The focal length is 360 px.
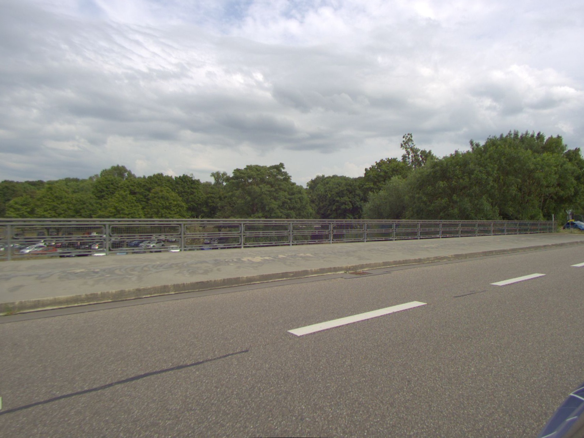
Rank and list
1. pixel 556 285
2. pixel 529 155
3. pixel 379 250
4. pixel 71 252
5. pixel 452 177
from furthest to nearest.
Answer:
pixel 452 177, pixel 529 155, pixel 379 250, pixel 71 252, pixel 556 285

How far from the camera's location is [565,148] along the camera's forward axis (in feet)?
111

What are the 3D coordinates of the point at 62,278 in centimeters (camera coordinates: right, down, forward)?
(-464, 116, 732)

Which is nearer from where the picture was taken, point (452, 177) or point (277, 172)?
point (452, 177)

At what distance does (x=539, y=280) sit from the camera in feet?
28.5

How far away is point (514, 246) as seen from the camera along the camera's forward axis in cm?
1696

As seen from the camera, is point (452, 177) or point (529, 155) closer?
point (529, 155)

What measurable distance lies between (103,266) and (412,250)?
1066 cm

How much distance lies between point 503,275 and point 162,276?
8.66 m

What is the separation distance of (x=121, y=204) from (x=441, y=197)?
59.1m

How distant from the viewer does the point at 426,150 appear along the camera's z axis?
52.1 metres

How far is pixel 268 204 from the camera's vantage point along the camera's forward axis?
60.0m

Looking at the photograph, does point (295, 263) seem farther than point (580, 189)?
No

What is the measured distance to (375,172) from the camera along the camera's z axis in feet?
247

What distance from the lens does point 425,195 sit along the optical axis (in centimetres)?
2970

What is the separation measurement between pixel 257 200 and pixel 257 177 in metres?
3.87

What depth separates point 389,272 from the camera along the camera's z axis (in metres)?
10.0

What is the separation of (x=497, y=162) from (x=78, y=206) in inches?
3138

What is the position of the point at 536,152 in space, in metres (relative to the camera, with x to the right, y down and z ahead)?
(23.06, -6.02, 34.15)

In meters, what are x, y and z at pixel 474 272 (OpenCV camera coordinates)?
(5.03, 1.42, 10.00)

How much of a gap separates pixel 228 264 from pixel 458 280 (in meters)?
5.79

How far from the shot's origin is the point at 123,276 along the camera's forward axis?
7.64m

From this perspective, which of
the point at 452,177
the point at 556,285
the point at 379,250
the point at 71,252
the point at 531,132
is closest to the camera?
the point at 556,285
